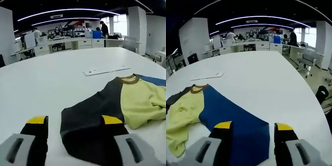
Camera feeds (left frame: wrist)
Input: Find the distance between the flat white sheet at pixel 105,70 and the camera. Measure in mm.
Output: That's 442 mm.
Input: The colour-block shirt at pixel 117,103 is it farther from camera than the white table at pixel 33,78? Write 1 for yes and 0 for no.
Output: 0
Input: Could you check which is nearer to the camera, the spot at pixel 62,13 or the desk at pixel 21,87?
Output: The desk at pixel 21,87 is closer to the camera.
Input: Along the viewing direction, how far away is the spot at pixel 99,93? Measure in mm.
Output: It's 286 mm away.
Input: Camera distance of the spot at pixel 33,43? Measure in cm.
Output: Depth: 172.1 cm.
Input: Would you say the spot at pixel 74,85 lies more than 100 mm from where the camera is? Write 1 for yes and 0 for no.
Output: 1
